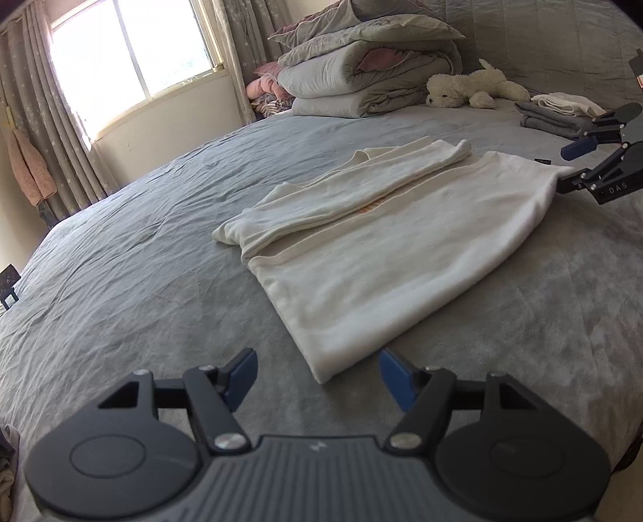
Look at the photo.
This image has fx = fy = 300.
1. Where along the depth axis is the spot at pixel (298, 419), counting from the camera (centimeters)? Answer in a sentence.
From the viewpoint of this photo, the spot at pixel (298, 419) is 16.3 centimeters away.
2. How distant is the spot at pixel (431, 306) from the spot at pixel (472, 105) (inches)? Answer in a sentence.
In the real scene, the spot at pixel (472, 105) and the spot at pixel (431, 306) are separated by 29.3 inches, point to point.
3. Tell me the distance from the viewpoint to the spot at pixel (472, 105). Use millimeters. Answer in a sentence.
The camera sees the spot at pixel (472, 105) at a depth of 629 millimeters.
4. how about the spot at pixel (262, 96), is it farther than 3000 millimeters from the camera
no
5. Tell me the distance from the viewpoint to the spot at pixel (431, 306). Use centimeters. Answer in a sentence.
The spot at pixel (431, 306) lies at roughly 19.4 centimeters from the camera.
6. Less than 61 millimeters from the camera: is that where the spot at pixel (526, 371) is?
no
